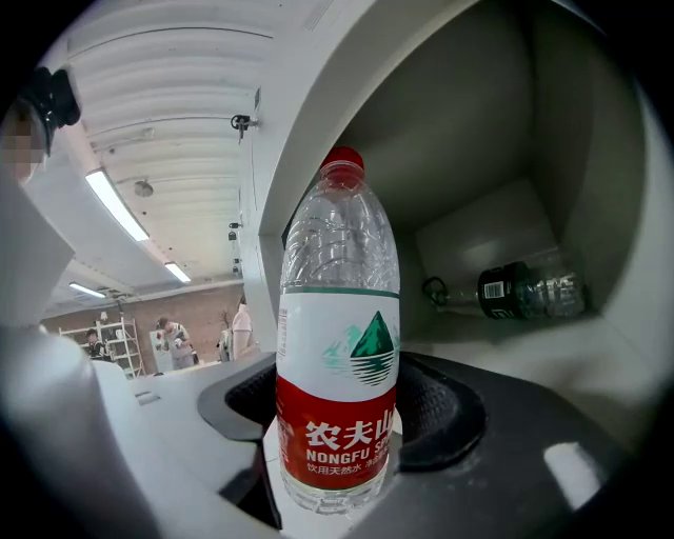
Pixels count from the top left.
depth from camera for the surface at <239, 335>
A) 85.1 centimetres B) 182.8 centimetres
A
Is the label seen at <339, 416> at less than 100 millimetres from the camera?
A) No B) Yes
B
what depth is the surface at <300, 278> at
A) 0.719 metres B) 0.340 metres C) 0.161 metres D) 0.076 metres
D
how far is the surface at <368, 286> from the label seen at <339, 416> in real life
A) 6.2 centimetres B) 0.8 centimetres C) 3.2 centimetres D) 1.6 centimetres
A
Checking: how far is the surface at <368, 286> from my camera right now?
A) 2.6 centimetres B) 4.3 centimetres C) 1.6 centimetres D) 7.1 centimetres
D
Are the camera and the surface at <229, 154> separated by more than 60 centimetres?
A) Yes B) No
A
